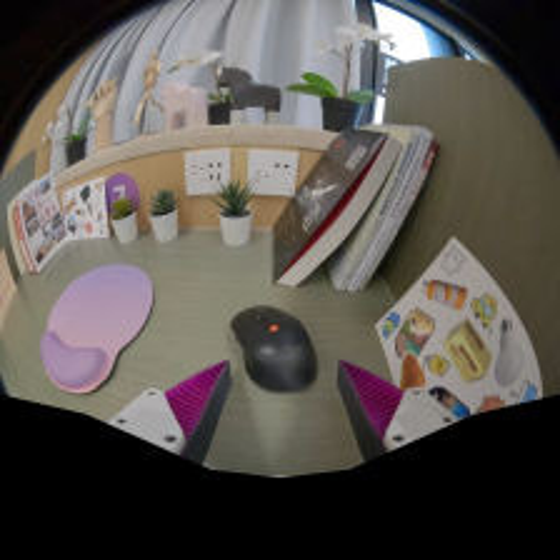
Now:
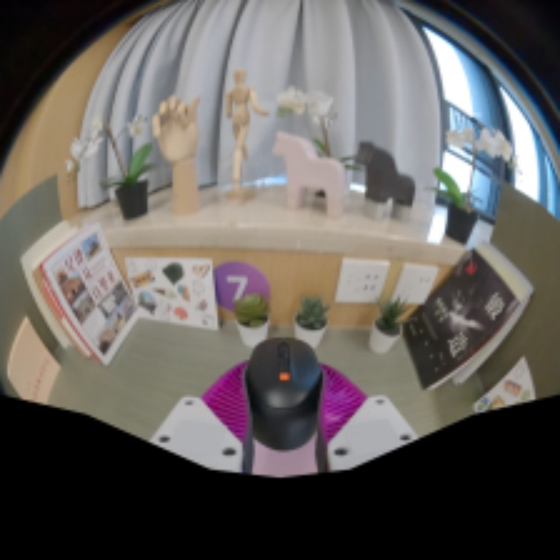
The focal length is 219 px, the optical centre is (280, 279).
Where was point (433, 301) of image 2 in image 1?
[301, 190]
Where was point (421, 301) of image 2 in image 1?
[287, 192]
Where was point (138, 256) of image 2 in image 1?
[69, 187]
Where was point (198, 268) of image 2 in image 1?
[97, 185]
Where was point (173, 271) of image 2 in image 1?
[85, 192]
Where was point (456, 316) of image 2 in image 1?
[315, 191]
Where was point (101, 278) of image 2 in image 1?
[47, 208]
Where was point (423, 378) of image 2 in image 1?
[275, 270]
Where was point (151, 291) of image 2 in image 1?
[73, 214]
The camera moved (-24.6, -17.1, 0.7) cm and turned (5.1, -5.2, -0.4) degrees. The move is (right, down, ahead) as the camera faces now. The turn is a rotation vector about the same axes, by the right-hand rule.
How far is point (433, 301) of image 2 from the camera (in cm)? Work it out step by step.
In image 1: (301, 190)
Lens distortion: too large to triangulate
Depth by eye ≈ 37.1 cm
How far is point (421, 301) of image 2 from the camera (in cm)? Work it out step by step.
In image 1: (287, 192)
Lens distortion: too large to triangulate
Depth by eye ≈ 39.1 cm
